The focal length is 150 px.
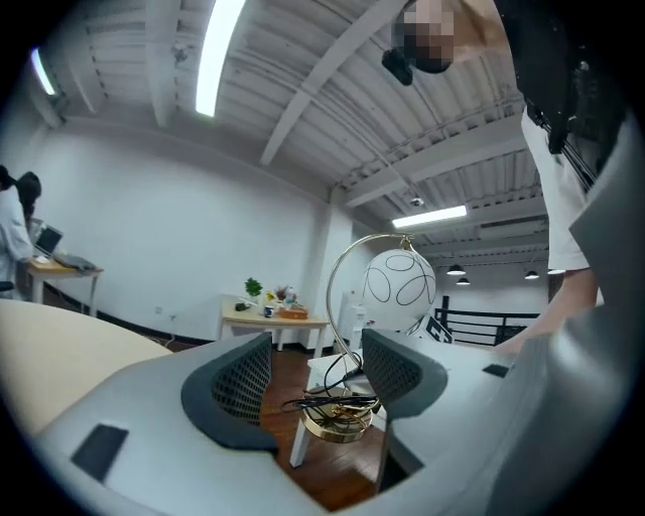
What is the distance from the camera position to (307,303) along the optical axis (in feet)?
8.233

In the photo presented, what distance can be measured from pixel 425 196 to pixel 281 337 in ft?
11.987

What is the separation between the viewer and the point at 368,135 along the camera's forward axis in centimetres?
165.7

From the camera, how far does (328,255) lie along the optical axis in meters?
2.569

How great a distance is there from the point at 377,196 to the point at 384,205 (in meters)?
0.996

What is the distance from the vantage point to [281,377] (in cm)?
144.2

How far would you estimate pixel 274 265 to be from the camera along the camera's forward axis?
2.270 metres

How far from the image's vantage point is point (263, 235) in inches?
85.83

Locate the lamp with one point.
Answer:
(400, 287)

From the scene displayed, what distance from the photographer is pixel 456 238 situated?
12.581ft

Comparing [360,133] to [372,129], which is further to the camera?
[372,129]

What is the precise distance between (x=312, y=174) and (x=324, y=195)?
43.7cm

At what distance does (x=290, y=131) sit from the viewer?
1785mm

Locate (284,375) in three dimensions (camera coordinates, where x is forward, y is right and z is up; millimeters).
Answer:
(1495, -421, -1436)

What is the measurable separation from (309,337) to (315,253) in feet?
4.692

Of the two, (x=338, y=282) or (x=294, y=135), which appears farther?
(x=338, y=282)

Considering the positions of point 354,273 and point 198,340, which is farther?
point 354,273

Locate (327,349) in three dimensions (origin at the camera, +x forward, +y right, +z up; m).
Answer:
(2.404, 0.117, -1.661)
